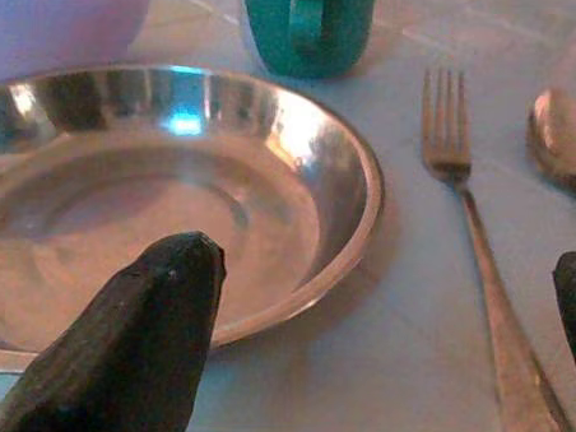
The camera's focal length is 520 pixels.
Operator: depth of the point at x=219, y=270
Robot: 99 mm.
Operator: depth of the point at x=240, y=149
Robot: 221 mm.
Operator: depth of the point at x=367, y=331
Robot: 157 mm.
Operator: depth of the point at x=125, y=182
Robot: 207 mm.
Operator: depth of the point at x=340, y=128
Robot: 200 mm.
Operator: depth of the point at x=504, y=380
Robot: 145 mm.
